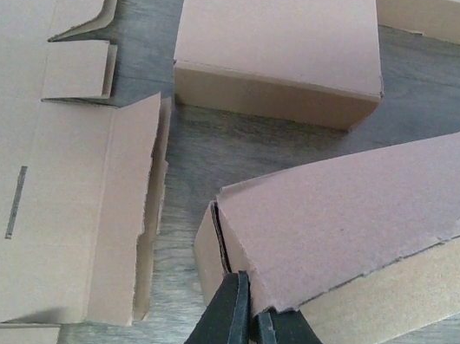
**Question:** in terms of distance from the camera, is the box at (384, 241) farther or closer than the cardboard at (278, 36)?
**Answer:** Closer

**Question:** Which way, left or right, should the cardboard at (278, 36) be dragged across the image to reach the box at (384, 241)?
**Answer:** Right

**Question:** Relative to the photo, should the box at (384, 241) be pushed down or up so it arrives at the cardboard at (278, 36)?
**Answer:** Up

